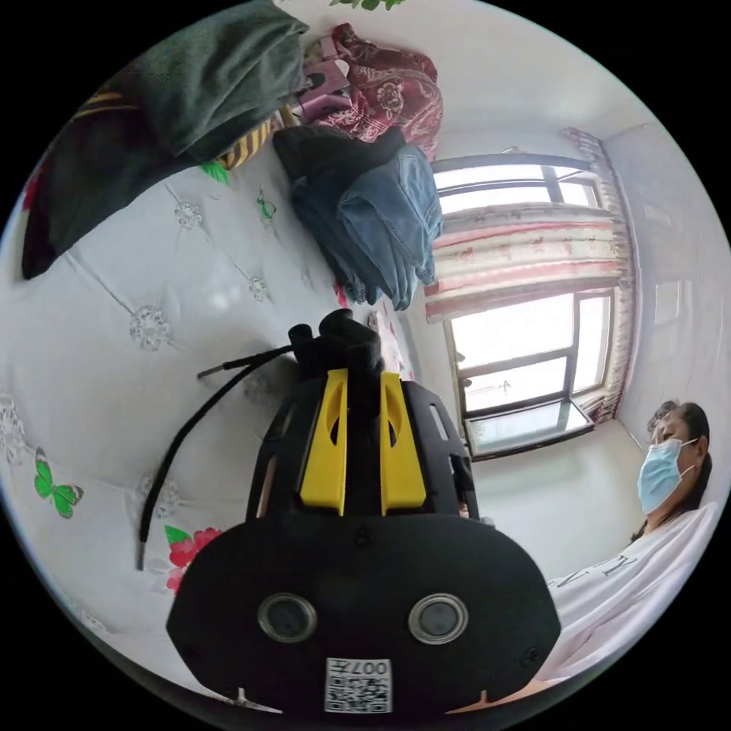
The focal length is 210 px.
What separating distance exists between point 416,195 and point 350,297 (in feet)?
1.089

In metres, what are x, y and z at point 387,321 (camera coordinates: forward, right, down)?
(1.116, 0.108, -0.271)

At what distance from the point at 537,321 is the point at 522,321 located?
0.625 ft

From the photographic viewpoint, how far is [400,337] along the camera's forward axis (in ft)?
4.932

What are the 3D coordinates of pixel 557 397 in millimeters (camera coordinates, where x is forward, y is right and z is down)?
(1993, 2348, 301)

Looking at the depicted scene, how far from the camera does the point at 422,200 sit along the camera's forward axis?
14.63 inches

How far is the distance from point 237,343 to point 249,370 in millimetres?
31

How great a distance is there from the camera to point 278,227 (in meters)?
0.289

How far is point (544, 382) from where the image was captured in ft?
6.785

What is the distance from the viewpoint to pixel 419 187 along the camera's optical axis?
35.4cm

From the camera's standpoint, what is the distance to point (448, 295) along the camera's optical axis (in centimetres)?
162.0

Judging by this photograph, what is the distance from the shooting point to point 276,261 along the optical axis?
279mm

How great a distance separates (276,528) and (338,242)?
47.7cm

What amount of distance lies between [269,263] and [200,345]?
172 mm

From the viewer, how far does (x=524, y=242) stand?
1256 mm

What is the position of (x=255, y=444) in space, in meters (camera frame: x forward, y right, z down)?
(0.192, -0.113, 0.072)

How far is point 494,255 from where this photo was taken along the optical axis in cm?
137.8

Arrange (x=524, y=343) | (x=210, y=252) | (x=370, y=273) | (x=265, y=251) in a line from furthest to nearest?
(x=524, y=343) → (x=370, y=273) → (x=265, y=251) → (x=210, y=252)

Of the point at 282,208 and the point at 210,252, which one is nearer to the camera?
the point at 210,252

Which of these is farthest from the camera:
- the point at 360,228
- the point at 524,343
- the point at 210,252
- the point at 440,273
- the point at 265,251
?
the point at 524,343

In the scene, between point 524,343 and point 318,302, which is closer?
point 318,302

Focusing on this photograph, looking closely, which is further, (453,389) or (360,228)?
(453,389)

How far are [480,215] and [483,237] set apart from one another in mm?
176
